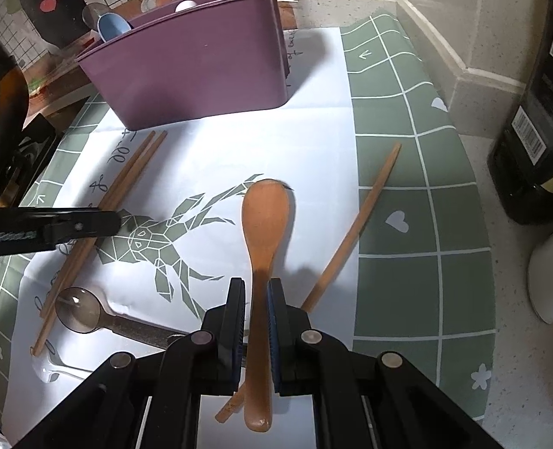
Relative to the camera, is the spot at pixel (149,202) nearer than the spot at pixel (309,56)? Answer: yep
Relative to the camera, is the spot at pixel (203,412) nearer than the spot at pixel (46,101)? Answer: yep
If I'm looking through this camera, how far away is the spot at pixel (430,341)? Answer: 4.4 inches
